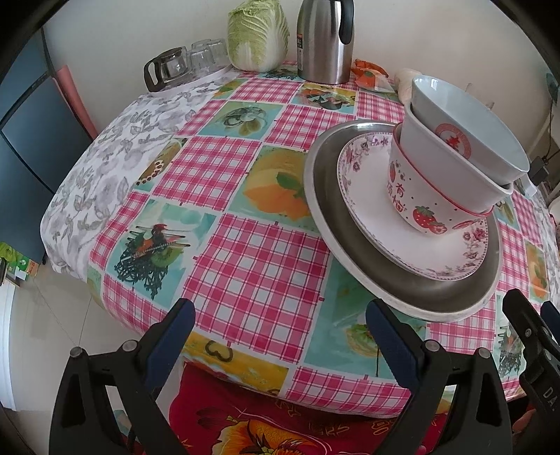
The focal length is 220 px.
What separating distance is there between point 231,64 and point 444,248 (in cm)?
64.2

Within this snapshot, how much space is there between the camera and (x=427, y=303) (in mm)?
126

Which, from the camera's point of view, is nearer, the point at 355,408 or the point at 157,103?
the point at 355,408

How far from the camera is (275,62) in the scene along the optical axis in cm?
38.6

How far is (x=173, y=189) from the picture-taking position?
25.4 centimetres

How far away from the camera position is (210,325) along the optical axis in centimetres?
17.6

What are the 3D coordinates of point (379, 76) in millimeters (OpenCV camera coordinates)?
(218, -357, 328)

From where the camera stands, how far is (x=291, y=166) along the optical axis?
25.9cm

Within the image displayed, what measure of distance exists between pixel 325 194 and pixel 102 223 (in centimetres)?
31.2

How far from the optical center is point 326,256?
20.3 centimetres

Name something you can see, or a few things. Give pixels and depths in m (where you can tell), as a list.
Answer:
- cabbage (259, 35)
- steel thermos (326, 42)
- floral plate (378, 224): 0.175 m
- strawberry bowl (417, 203): 0.139 m
- pale blue bowl (469, 119)
- steel plate (392, 280): 0.137 m

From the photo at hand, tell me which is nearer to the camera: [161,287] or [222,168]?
[161,287]

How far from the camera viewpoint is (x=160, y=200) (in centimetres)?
24.9

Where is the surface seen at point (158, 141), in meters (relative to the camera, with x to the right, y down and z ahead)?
(-0.216, -0.178, 0.311)

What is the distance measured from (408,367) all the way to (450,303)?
0.105 m

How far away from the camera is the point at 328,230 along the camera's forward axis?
144 millimetres

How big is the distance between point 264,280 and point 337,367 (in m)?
0.103

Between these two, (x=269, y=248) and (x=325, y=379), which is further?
(x=269, y=248)
